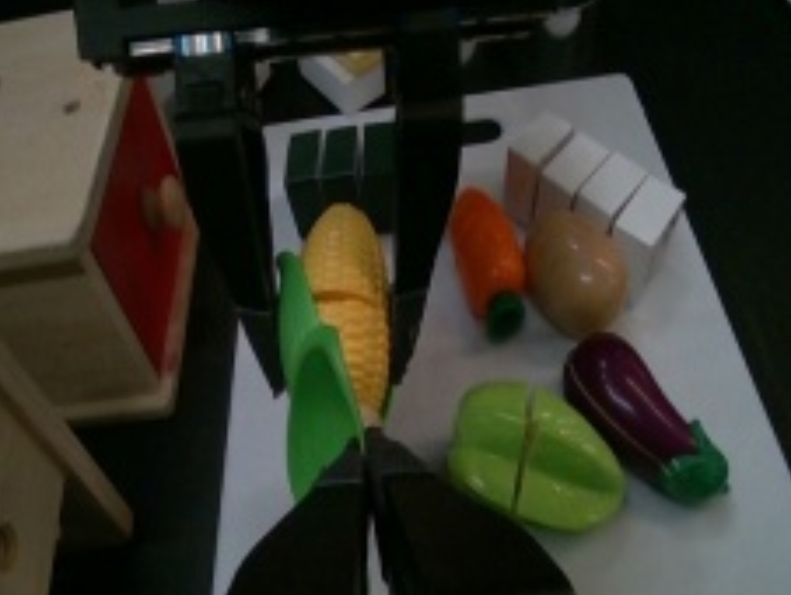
the white board camera range ... 26 centimeters
the carrot camera range ... 27 centimeters
the carrot_width ... 3 centimeters
range the white board near (708,337) to the carrot near (488,257) ... 11 centimeters
